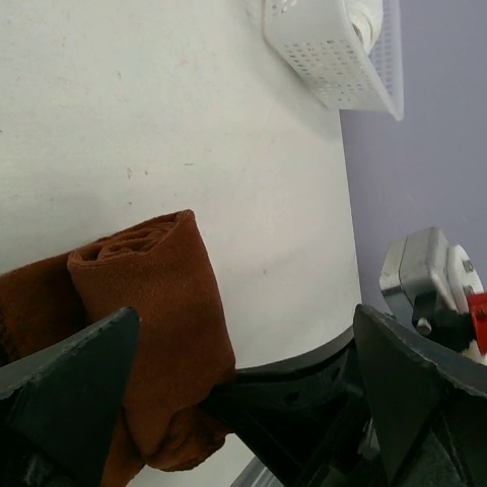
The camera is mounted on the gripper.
Q: Is the white towel at <364, 17> at a distance of less than 30 inches from the tips of the gripper fingers?
A: yep
Q: Is the gripper lined up with the white basket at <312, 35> to within 2 inches?
A: nope
Q: Is the gripper's aim off the brown towel at <152, 268> by no more than 0.9 inches?
A: nope
Q: Along the tool's pointing axis, how far past the tip is the white basket? (in inches) A rough figure will do.
A: 14 inches.
